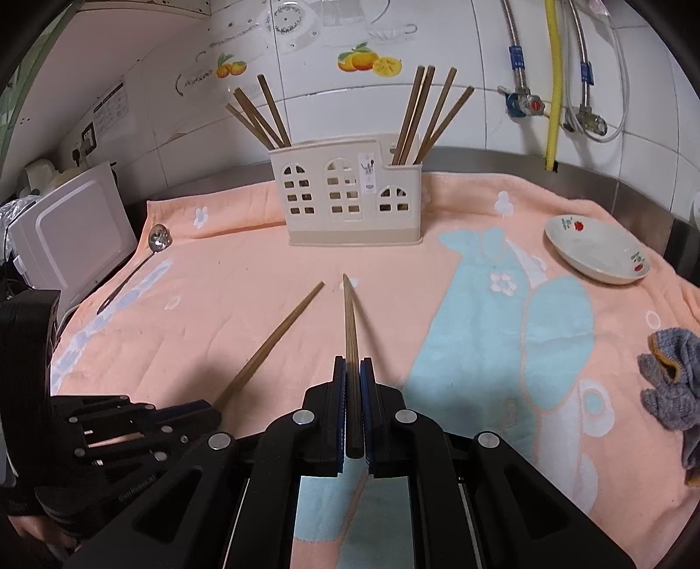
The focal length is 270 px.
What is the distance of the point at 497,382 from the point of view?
171 millimetres

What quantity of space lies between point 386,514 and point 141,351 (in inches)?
11.46

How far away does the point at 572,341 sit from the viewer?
0.179m

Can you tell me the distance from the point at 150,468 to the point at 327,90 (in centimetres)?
49.3

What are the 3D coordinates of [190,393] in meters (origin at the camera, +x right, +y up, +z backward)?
(-0.136, -0.082, -0.192)

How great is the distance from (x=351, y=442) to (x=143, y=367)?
0.257 m

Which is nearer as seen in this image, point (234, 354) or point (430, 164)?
point (234, 354)

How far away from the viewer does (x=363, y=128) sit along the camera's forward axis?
37.5cm

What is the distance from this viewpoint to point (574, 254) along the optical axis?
277 mm

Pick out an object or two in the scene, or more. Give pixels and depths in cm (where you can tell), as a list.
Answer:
- holder (350, 197): 31.8 cm
- orange towel (245, 280): 32.2 cm
- metal ladle (158, 238): 46.9 cm
- white appliance (65, 237)
- grey cloth (673, 377)
- white dish (595, 254)

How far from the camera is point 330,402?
0.291 ft

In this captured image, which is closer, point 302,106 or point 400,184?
point 400,184

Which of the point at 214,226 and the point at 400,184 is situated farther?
the point at 214,226

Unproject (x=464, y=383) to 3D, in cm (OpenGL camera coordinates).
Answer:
(8.4, -6.2, -17.7)

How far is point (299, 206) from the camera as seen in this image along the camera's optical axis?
34.4 cm

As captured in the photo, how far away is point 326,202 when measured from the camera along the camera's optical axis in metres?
0.330

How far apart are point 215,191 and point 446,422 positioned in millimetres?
523

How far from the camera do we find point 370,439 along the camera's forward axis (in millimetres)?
73
